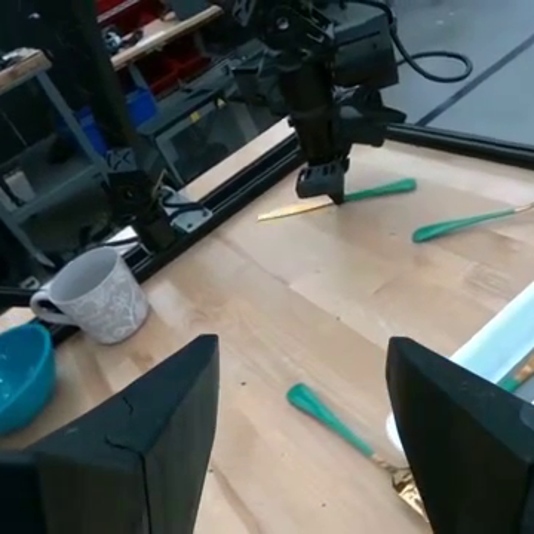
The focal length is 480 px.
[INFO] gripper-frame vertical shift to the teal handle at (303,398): down by 21.7 centimeters
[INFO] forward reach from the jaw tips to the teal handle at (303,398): 28.5 centimeters
